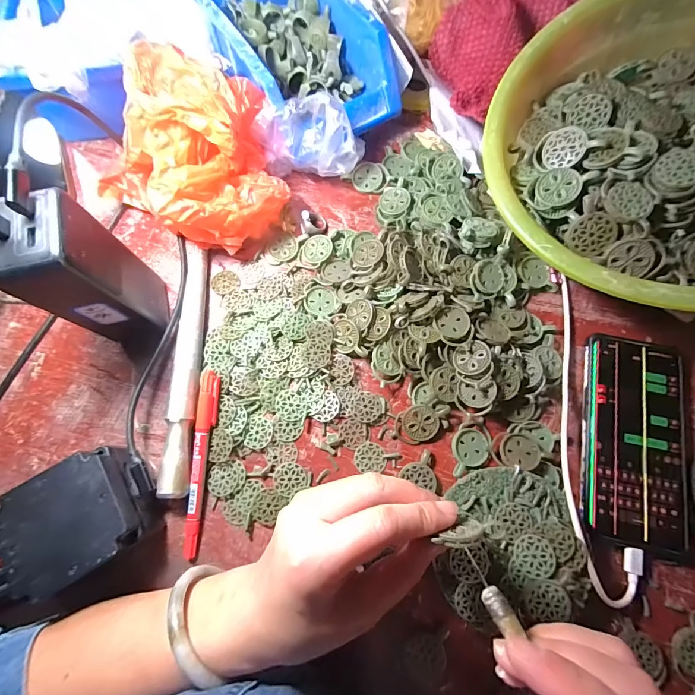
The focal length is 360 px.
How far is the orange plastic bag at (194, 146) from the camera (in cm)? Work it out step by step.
Opposite edges: (123, 119), (291, 195)
Physical span across the line of sight ≈ 16.2 cm
Span in the image = √((291 − 123)² + (195 − 119)²) = 184 px
Distance from the camera = focal length × physical span ÷ span in the image = 360 × 16.2 ÷ 184 = 31.7 cm
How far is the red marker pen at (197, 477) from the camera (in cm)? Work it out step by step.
Opposite edges: (211, 369), (191, 562)
Physical span across the line of sight ≈ 15.3 cm
Span in the image = √((211 − 191)² + (562 − 369)²) = 194 px
Distance from the camera = focal length × physical span ÷ span in the image = 360 × 15.3 ÷ 194 = 28.4 cm
